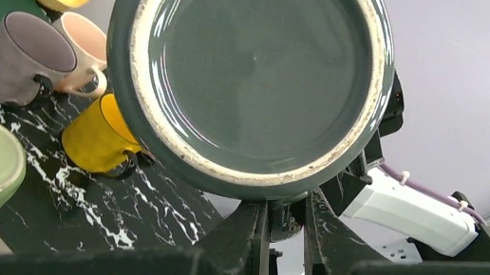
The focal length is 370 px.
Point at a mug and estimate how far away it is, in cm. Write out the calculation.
Pixel: (86, 38)
Endpoints: (79, 14), (81, 95)
Size in the image = √((81 - 79)² + (95 - 14)²) = 81 px
Physical size ≈ 12.3 cm
Depth = focal length · physical size / size in the image = 370 · 12.3 / 81 = 56.2 cm
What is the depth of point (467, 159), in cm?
75.7
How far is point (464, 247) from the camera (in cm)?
44.3
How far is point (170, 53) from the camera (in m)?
0.100
